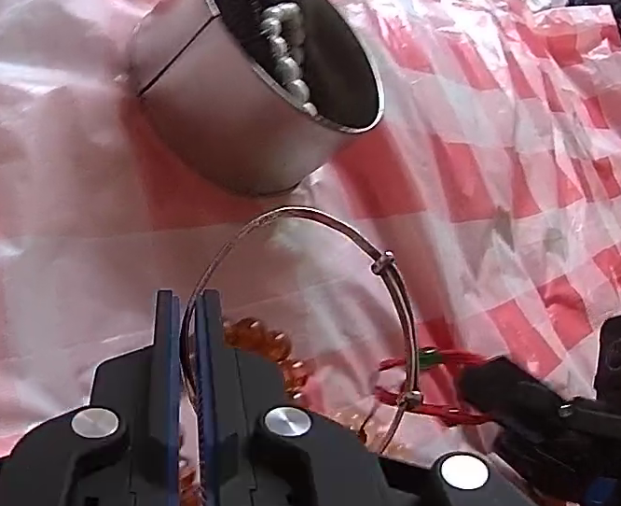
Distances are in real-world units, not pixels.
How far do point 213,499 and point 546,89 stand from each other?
0.652m

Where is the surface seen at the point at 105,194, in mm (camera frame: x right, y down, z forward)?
(-64, -18, 173)

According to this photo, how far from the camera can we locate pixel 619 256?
59.5 cm

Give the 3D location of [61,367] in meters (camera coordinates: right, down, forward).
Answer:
(-0.066, 0.033, 0.144)

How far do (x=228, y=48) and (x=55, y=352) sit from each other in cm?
11.0

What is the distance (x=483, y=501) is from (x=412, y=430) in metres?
0.174

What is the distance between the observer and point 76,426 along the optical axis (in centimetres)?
7.5

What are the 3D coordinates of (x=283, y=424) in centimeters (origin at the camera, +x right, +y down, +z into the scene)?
(-0.3, 2.5, 8.2)

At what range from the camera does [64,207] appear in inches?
6.32

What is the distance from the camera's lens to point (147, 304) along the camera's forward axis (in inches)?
6.79

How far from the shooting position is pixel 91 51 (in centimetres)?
18.4

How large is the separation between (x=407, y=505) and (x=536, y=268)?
37.7cm

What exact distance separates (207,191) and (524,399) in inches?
5.62

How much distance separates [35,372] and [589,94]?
0.863m

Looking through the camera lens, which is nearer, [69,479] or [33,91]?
[69,479]

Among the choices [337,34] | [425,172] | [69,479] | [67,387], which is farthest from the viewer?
[425,172]

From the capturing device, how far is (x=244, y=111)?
0.191 meters

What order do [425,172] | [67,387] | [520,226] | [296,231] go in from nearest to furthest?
[67,387]
[296,231]
[425,172]
[520,226]

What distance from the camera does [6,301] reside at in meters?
0.139

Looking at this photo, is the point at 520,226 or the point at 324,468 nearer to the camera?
the point at 324,468

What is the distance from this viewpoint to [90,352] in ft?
0.501

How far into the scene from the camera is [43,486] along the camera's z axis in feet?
0.207

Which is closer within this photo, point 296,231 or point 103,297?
point 103,297
